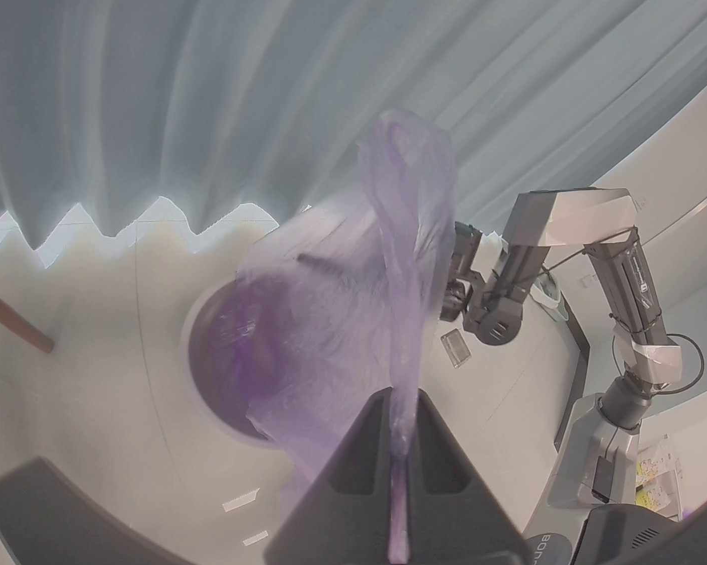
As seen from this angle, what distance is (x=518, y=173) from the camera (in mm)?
786

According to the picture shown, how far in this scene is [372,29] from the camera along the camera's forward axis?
27.9 cm

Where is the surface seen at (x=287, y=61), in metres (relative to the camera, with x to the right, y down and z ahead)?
(-0.108, -0.318, 0.300)

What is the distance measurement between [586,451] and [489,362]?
0.623 m

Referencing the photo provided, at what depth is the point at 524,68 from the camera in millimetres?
394

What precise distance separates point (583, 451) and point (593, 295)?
5.505 ft

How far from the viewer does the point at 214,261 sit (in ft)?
1.751

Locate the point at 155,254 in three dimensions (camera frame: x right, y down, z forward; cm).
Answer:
(-41.0, -4.9, 47.3)

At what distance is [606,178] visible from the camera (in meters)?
1.085

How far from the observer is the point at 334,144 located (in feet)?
1.439

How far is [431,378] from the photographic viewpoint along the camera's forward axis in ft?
2.238

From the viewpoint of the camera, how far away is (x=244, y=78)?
0.273 meters

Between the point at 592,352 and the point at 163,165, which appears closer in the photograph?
the point at 163,165

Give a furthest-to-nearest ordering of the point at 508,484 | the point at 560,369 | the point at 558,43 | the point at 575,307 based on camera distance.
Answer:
the point at 575,307 > the point at 560,369 > the point at 508,484 > the point at 558,43

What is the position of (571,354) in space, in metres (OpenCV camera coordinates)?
(1.403, 0.513, 1.322)

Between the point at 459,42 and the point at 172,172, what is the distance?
57.2 cm

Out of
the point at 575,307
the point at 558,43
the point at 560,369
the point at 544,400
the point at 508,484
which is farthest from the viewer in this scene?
the point at 575,307

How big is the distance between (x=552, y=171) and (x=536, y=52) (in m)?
0.638

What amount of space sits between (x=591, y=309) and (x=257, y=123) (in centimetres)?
207.9

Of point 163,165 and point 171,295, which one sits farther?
point 171,295

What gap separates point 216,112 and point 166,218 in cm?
31.6

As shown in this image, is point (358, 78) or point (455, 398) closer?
point (358, 78)

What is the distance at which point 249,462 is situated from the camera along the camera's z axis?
38.3 centimetres
